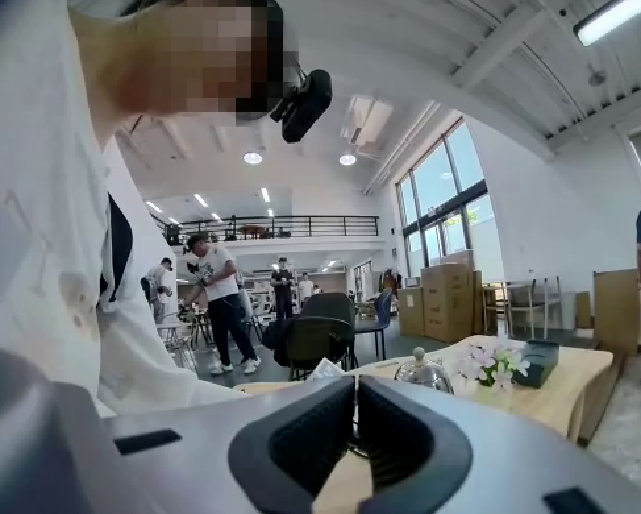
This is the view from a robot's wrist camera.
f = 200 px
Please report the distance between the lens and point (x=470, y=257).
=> 2.55 m
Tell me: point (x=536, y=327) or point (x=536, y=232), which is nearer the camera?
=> point (x=536, y=327)
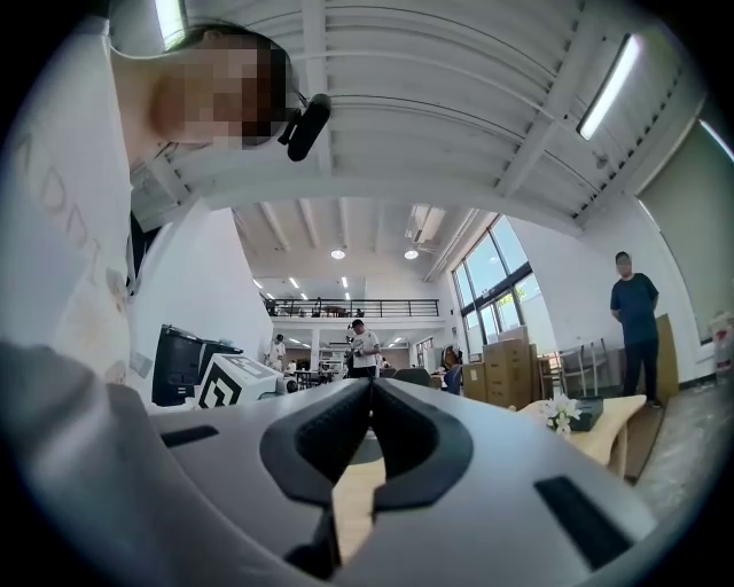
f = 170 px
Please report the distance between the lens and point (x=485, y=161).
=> 1.40 m
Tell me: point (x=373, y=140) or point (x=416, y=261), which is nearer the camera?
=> point (x=373, y=140)
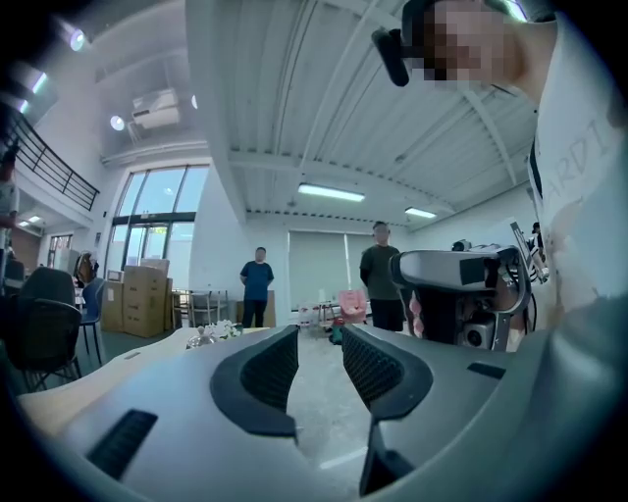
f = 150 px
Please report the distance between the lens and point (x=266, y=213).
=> 3.74 m
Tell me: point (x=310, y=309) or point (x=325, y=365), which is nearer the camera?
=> point (x=325, y=365)
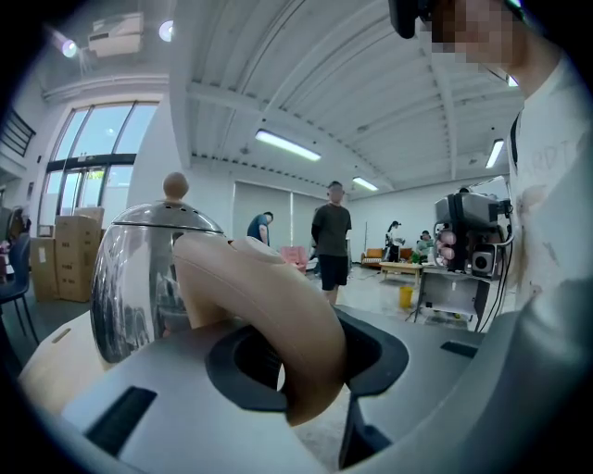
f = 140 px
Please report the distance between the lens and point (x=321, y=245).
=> 1.66 m
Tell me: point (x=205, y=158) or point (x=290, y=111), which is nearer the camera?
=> point (x=290, y=111)
